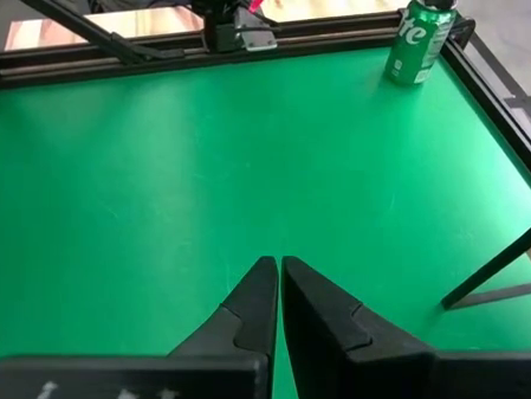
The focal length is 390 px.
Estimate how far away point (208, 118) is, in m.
0.550
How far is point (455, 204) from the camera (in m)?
0.474
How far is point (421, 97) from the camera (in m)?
0.579
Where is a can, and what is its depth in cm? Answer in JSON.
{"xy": [435, 21], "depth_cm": 50.1}
